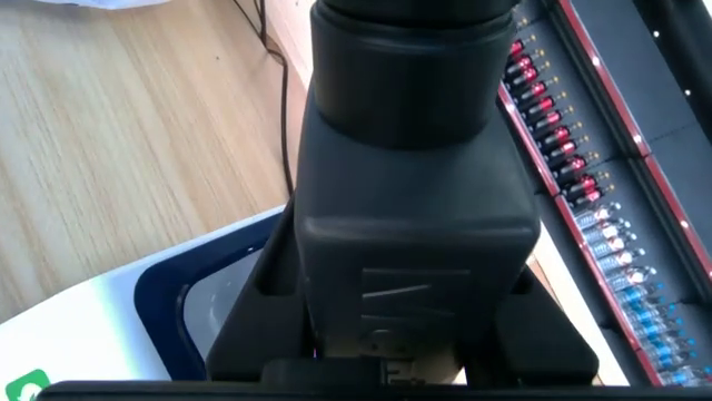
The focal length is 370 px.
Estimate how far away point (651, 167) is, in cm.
152.0
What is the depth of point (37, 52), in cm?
17.2
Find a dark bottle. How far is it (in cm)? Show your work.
Position in the image: (557, 156)
Opposite edges: (547, 162), (588, 138)
Apparent size = √((588 - 547)² + (162 - 138)²) = 48 px
Physical size ≈ 22.3 cm
Distance from the camera = focal length × physical size / apparent size = 370 × 22.3 / 48 = 171.9 cm
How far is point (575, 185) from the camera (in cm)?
158.6
